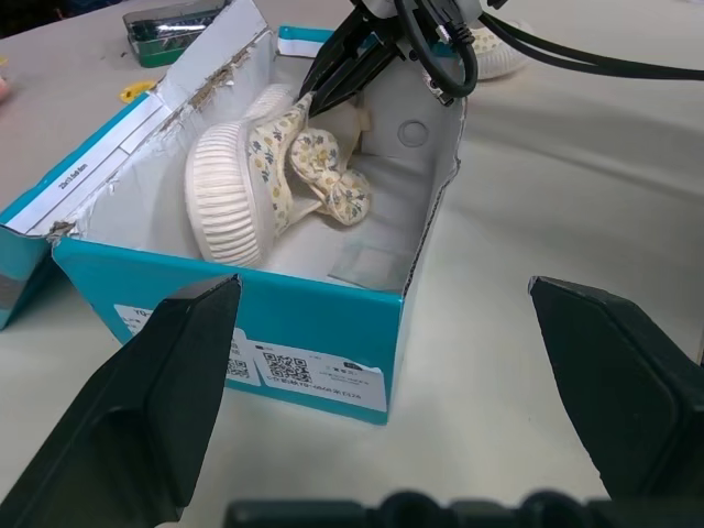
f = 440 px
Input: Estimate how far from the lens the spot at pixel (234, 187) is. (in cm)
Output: 20.4 cm.
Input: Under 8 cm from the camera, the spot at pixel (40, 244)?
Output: No.
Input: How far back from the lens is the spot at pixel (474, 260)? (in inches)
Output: 10.0 in.
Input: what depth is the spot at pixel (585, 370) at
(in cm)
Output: 7.9 cm.
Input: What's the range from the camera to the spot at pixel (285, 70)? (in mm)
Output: 293 mm.
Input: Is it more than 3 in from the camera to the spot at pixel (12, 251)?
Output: Yes.
